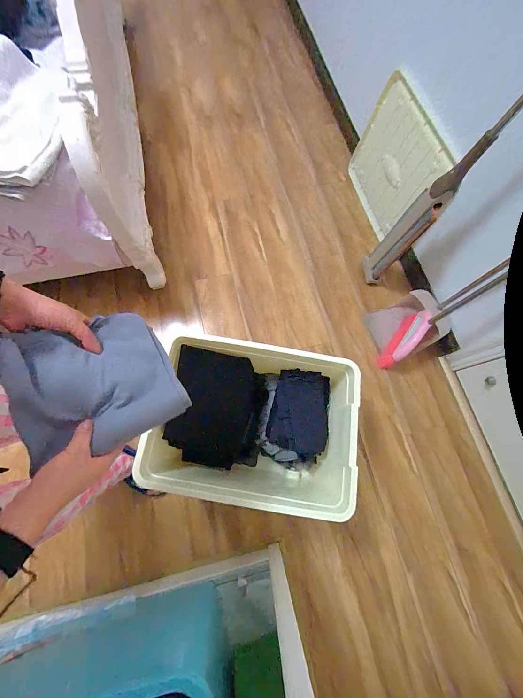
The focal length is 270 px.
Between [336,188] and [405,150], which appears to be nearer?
[405,150]

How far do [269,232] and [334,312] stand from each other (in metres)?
0.519

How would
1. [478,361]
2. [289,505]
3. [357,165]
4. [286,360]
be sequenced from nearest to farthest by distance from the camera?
[289,505] < [286,360] < [478,361] < [357,165]

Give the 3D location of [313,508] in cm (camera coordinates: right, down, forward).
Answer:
(12.9, 39.4, 66.1)

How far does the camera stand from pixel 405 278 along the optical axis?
122.2 cm

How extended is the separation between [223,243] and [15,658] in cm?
148.4

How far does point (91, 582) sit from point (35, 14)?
5.832 feet

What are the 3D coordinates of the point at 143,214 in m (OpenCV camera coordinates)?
(-0.523, -0.595, 1.185)

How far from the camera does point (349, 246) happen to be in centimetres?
129.0

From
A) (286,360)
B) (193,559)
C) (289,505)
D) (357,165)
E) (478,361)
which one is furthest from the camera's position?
(357,165)

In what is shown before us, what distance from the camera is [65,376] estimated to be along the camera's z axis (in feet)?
1.213

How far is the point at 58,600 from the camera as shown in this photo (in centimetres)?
88.0

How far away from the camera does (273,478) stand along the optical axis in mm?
901

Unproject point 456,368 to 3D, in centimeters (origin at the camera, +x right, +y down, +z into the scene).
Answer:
(77.8, 7.8, 107.1)

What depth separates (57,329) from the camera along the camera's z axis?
371mm

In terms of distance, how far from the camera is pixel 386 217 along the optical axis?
121.5 cm

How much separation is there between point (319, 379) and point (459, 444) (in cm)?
62.4

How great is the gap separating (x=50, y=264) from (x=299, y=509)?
3.544 feet

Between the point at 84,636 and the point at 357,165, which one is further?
the point at 357,165

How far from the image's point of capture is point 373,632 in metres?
0.825

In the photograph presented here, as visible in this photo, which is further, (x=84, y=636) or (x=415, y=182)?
(x=415, y=182)

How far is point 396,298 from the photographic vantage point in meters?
1.128

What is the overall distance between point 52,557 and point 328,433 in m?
0.958
